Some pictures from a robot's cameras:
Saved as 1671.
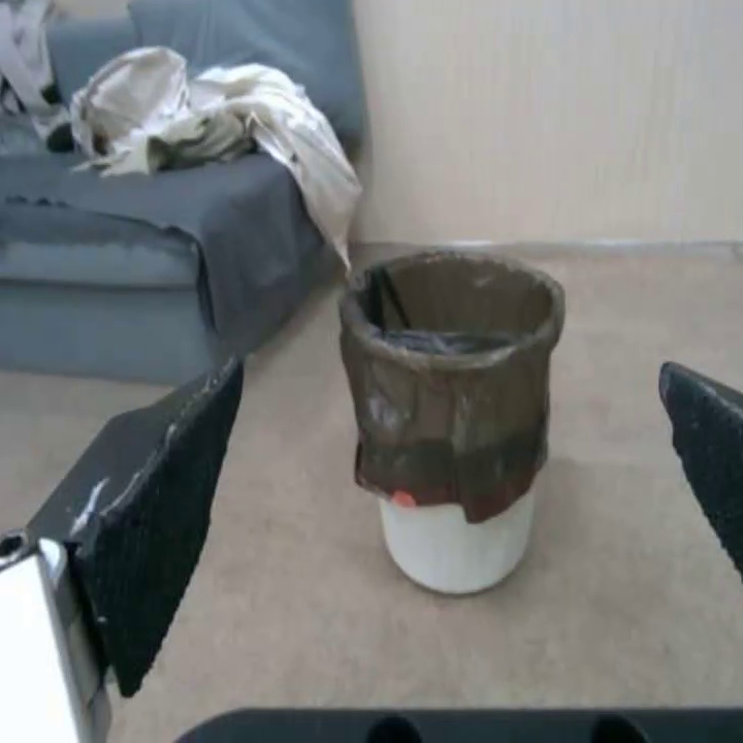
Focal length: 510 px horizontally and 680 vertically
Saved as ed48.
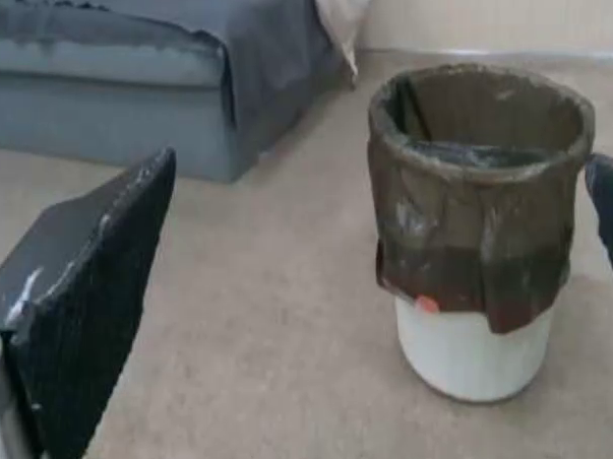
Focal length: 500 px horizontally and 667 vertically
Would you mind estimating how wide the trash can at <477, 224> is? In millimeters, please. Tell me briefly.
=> Roughly 211 mm.
